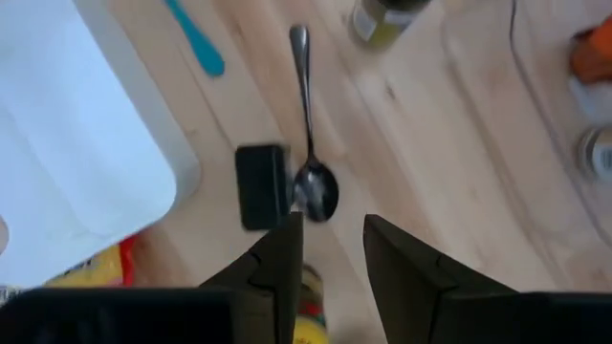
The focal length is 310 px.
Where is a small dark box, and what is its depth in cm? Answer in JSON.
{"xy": [260, 159], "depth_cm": 19.8}
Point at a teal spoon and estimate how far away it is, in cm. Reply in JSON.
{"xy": [208, 57], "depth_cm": 27.0}
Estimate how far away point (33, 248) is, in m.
0.231
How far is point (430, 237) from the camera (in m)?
0.288
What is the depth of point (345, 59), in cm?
27.3
